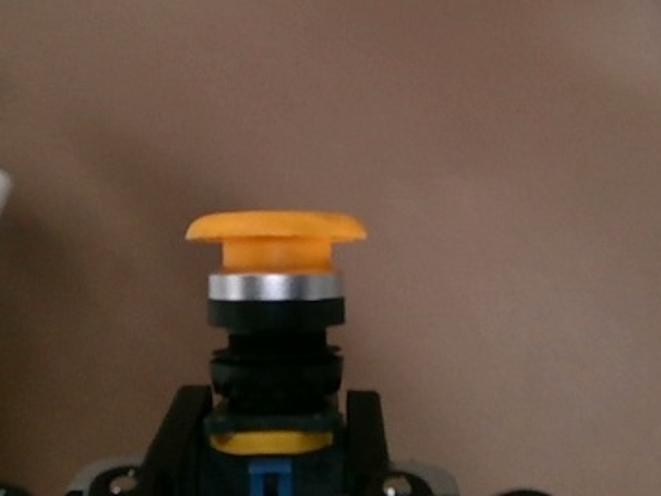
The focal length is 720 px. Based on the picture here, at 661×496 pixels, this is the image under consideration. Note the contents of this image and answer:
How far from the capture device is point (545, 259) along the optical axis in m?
0.459

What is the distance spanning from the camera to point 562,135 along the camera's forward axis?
46.0 centimetres

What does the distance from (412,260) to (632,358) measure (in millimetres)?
148

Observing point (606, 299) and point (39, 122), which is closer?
point (606, 299)

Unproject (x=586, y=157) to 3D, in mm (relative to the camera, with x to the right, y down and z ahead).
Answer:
(165, -59, 458)

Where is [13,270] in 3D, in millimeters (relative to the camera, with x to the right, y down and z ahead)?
(-218, 15, 495)

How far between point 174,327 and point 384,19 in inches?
9.86

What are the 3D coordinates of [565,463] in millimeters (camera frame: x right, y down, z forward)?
(144, 131, 451)

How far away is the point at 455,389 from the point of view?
18.21 inches

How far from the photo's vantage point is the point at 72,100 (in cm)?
48.8

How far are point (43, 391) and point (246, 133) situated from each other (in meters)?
0.222

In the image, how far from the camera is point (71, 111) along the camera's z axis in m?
0.489

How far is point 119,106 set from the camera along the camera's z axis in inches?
19.09

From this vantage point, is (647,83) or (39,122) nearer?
(647,83)

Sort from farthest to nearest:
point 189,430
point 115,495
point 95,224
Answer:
point 95,224 → point 189,430 → point 115,495

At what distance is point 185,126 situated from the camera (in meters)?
0.481

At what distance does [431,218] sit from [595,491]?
193 millimetres

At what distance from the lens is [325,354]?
0.458ft

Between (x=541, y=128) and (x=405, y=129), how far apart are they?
8.9cm

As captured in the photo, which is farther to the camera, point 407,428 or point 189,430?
point 407,428

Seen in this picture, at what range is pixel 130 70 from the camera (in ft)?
1.588

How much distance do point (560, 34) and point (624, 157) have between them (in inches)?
3.60

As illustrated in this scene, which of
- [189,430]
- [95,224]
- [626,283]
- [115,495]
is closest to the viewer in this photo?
[115,495]
